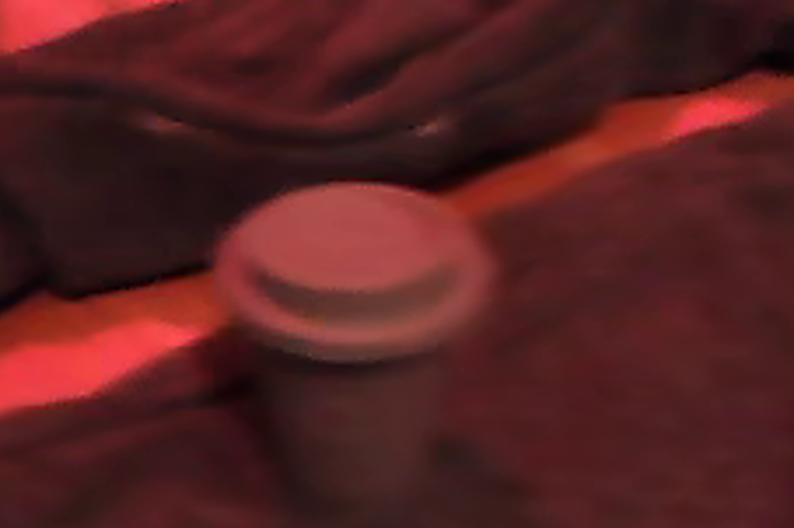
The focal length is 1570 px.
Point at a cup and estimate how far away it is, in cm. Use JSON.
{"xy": [355, 284], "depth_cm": 20.1}
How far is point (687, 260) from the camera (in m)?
0.265
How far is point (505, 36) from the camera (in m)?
0.278
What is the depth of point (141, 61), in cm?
32.8
